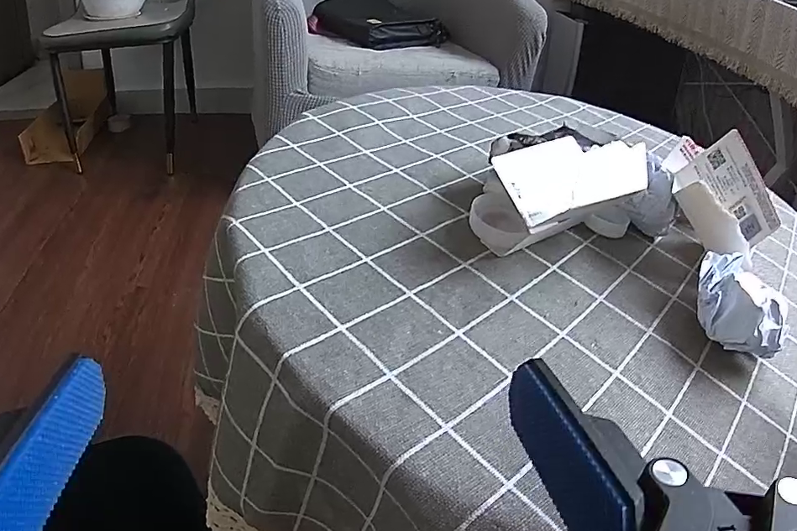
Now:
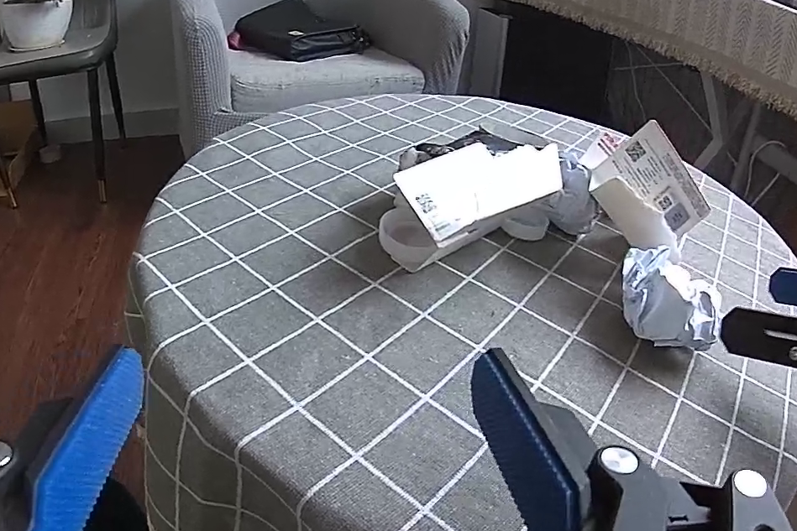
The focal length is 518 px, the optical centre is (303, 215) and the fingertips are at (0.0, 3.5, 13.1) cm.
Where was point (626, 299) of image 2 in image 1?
[700, 300]
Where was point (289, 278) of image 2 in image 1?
[382, 252]
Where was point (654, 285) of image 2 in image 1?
[728, 289]
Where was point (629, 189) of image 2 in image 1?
[710, 194]
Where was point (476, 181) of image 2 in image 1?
[567, 173]
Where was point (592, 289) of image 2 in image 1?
[668, 290]
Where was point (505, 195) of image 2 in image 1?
[594, 190]
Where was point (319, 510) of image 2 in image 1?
[407, 478]
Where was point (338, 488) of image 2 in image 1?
[428, 457]
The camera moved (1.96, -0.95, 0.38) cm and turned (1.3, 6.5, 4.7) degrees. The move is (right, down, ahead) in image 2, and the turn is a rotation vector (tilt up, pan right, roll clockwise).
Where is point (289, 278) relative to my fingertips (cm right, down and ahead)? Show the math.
In image 1: (382, 252)
Lens distortion: small
With the camera's turn undone = (382, 252) rotated by (-1.3, -6.5, -4.7) degrees = (326, 259)
Disparity in x = 326 - 289 = 37 px
Pixels from centre = 326 - 303 = 23 px
Depth = (focal length * move right - pixels from centre * move ahead) / disparity = (518 * 1.96 - 23 * 0.38) / 37 = (1015.28 - 8.74) / 37 = 1006.54 / 37 = 27.2 cm
Right of the camera = (x - centre x) * depth / focal length = (289 - 303) * 27.2 / 518 = -0.7 cm
Down from the camera = (y - centre y) * depth / focal length = (278 - 215) * 27.2 / 518 = 3.3 cm
From the fingertips = (right, down, depth) - fingertips = (-0.7, 3.3, 27.2) - (0.0, 3.5, 13.1) = (-0.7, -0.2, 14.1) cm
Is that point where the fingertips would close? no
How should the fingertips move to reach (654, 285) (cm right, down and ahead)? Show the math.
In image 1: (728, 289)
Lens distortion: too large to triangulate
Depth ~ 20.5 cm
Right of the camera ~ 16.9 cm
Down from the camera ~ 3.4 cm
From the fingertips = (right, down, depth) - fingertips = (16.9, 3.4, 20.5) - (0.0, 3.5, 13.1) = (16.9, -0.1, 7.4) cm
Is that point where the fingertips would close? no
